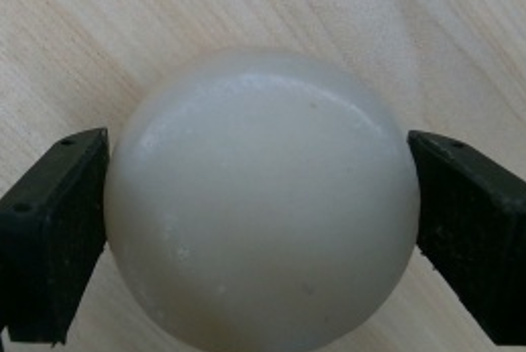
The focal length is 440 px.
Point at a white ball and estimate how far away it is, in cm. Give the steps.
Pixel: (263, 194)
Opposite edges: (106, 204), (417, 204)
Size in pixels = 417 − 106 = 311 px
True size ≈ 5.7 cm
Depth = focal length × true size / size in pixels = 440 × 5.7 / 311 = 8.1 cm
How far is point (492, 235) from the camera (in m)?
0.070
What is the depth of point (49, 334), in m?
0.068
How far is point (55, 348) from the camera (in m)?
0.130
